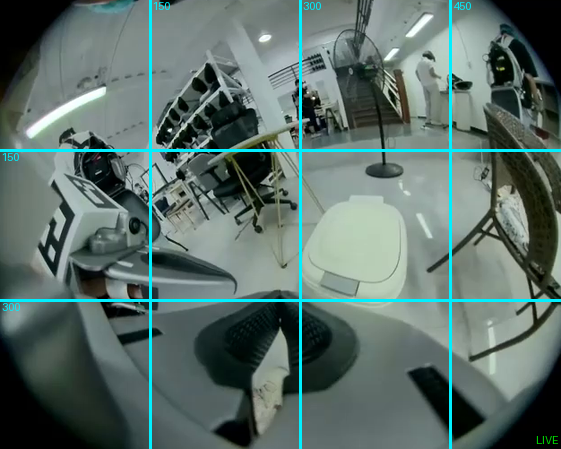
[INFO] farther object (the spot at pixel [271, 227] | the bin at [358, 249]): The spot at pixel [271, 227].
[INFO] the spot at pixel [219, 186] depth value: 41.6 inches.
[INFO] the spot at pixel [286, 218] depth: 45.7 inches.
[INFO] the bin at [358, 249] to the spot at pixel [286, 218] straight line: 36.5 inches.
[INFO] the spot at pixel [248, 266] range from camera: 35.0 inches.
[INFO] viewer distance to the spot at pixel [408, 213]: 27.7 inches.
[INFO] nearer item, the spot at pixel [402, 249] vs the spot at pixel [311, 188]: The spot at pixel [402, 249].
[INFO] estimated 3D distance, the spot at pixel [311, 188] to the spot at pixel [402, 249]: 51.4 inches.
